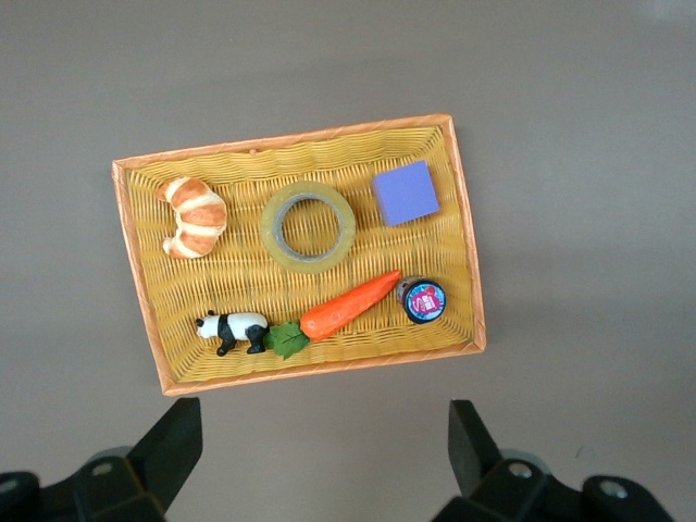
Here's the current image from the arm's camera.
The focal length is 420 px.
1. What's the distance between the surface at (440, 183) and the surface at (669, 334)? Give it in centimetres. Tell me briefly.
Estimated: 38.2 cm.
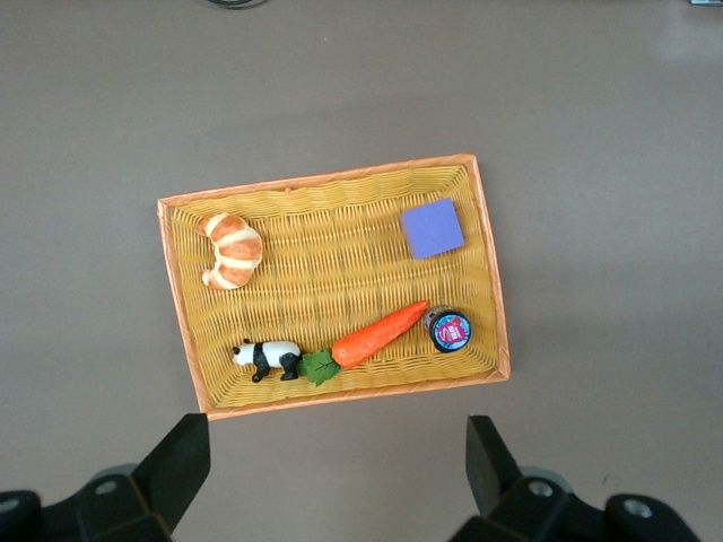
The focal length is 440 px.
2. What's the distance between the surface at (379, 291) and the surface at (146, 416)? Give it in centimetres. Tell me briefly.
Estimated: 37.3 cm.
